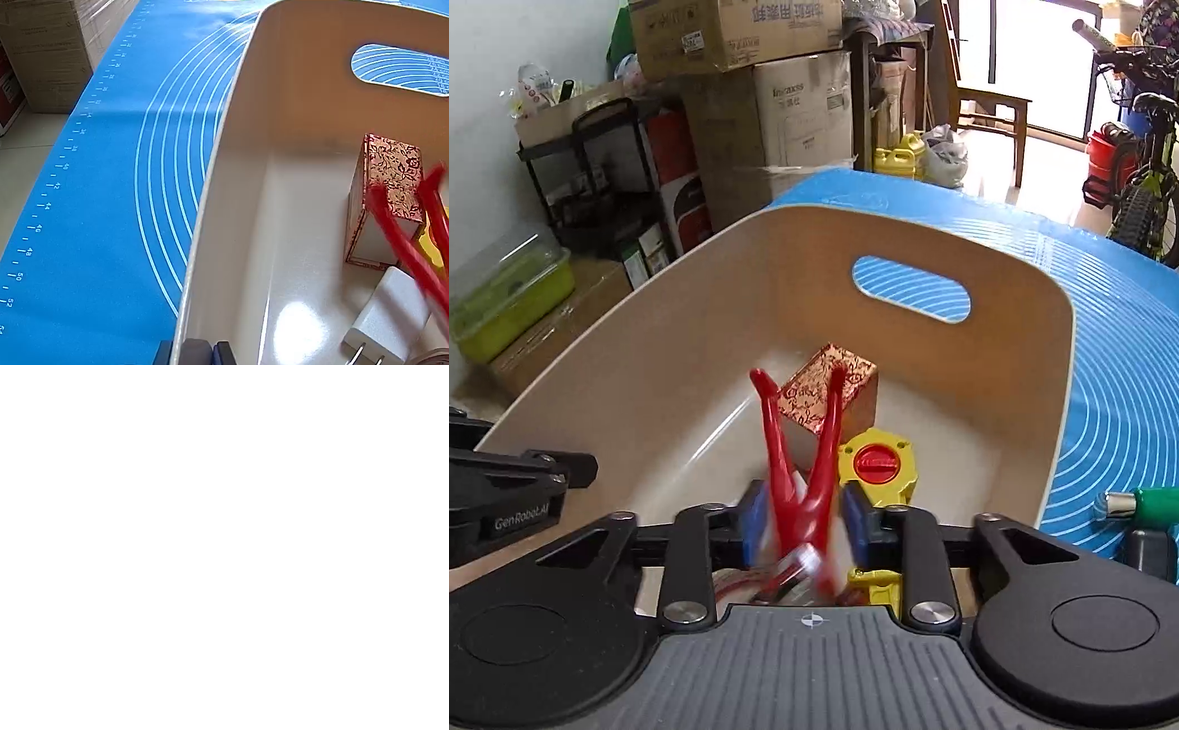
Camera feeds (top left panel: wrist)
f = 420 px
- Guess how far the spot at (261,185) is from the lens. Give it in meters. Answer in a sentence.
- In camera coordinates, the spot at (261,185) has a depth of 0.262 meters.
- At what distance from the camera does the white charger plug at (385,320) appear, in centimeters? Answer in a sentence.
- The distance from the camera to the white charger plug at (385,320) is 20.2 centimeters.
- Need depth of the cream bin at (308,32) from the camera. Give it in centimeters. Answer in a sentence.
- The z-distance from the camera to the cream bin at (308,32) is 25.4 centimeters.
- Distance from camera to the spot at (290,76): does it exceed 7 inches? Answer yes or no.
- Yes
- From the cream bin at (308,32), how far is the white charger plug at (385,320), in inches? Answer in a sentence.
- The direct distance between the cream bin at (308,32) and the white charger plug at (385,320) works out to 7.0 inches.
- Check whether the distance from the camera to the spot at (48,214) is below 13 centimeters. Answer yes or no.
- No
